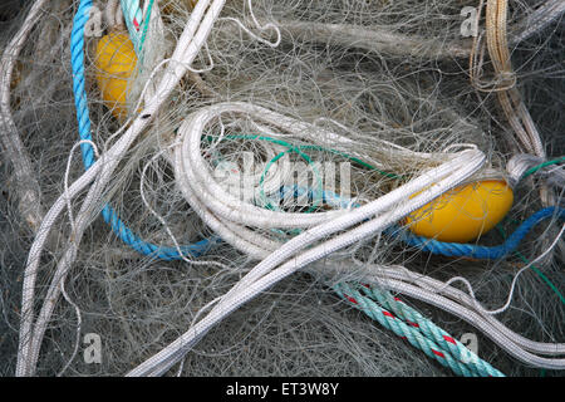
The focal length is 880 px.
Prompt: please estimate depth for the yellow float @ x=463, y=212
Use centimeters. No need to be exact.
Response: Approx. 106 centimeters

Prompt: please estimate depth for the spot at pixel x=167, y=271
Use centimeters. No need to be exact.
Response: Approx. 110 centimeters

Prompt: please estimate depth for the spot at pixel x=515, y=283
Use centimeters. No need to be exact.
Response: Approx. 112 centimeters

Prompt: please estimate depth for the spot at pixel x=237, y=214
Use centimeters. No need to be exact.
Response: Approx. 103 centimeters

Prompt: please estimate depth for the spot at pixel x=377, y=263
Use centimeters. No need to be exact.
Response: Approx. 109 centimeters

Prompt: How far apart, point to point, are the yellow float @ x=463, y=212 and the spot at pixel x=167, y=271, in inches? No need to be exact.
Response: Approx. 15 inches

